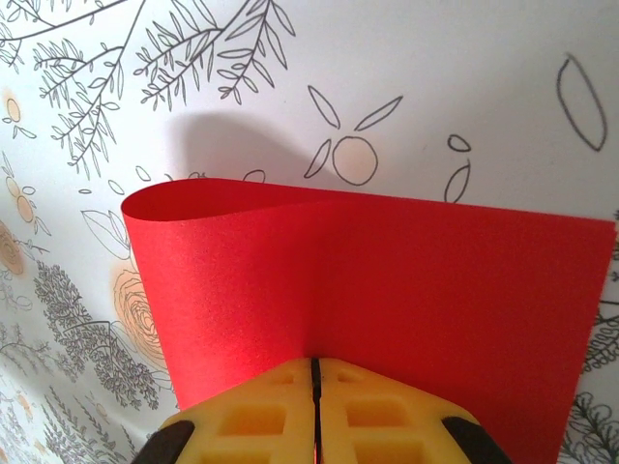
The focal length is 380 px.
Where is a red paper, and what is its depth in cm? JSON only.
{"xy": [467, 304], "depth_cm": 6.7}
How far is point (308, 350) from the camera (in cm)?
8.9
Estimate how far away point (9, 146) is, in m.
0.14
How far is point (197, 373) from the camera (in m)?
0.11
